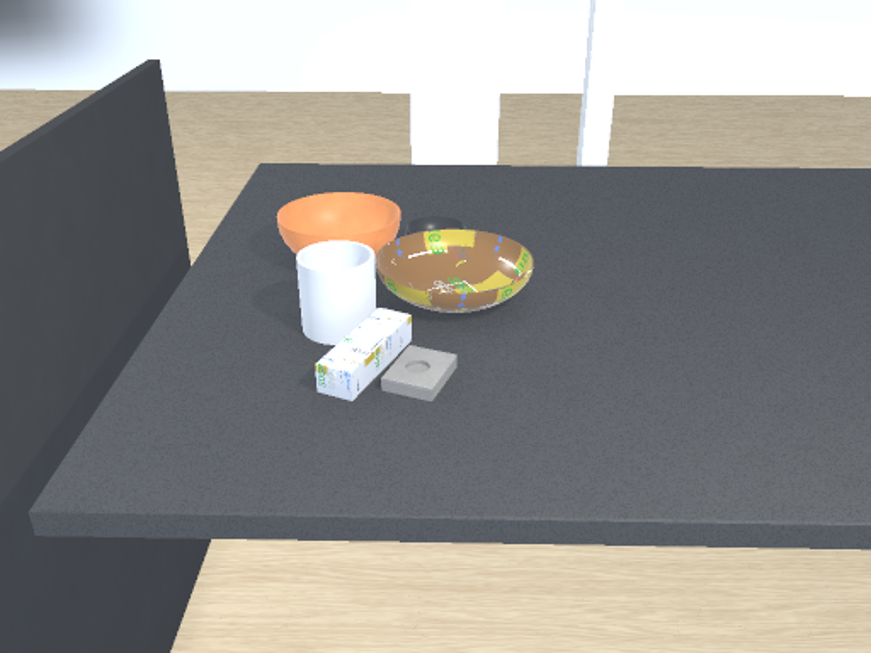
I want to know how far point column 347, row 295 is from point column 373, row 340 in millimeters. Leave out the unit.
67

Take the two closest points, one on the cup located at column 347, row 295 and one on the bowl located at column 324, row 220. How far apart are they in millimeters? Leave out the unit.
62

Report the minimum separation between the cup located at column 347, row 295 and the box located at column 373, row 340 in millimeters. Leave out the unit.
7

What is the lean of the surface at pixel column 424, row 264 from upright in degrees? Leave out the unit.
56

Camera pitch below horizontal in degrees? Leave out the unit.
29

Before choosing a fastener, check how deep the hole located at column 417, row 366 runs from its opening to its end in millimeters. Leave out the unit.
5

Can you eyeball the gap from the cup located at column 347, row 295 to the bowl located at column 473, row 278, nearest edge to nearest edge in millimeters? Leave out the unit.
17

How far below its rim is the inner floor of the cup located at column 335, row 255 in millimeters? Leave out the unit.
82

